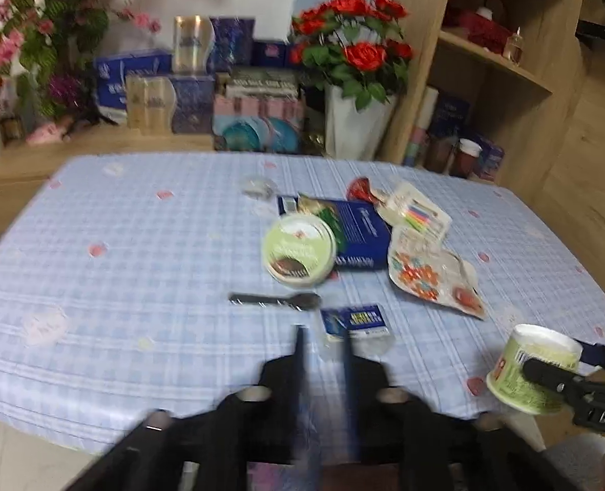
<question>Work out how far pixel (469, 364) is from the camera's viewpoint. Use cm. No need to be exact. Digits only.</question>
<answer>31</answer>
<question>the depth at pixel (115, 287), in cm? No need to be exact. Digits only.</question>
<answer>33</answer>
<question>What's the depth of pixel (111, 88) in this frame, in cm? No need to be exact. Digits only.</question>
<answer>75</answer>
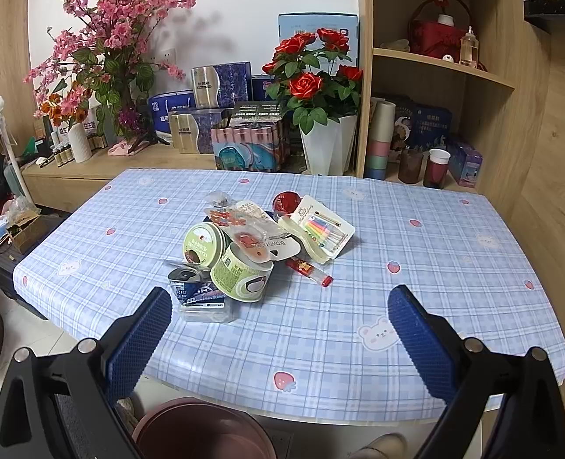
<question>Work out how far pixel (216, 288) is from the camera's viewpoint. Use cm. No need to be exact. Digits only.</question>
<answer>38</answer>
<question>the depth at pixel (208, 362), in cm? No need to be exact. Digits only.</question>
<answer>32</answer>
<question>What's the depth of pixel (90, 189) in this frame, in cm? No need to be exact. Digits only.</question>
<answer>97</answer>
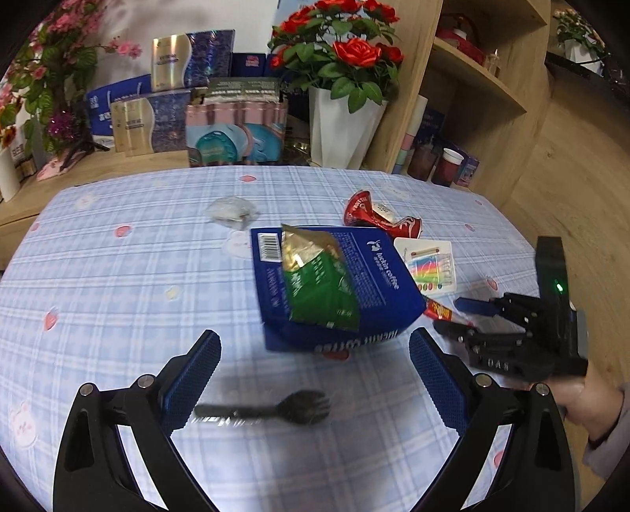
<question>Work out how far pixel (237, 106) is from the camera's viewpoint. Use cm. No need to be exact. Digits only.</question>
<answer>35</answer>
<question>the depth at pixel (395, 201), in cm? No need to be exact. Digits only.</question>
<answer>43</answer>
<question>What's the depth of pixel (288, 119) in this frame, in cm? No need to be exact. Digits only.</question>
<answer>61</answer>
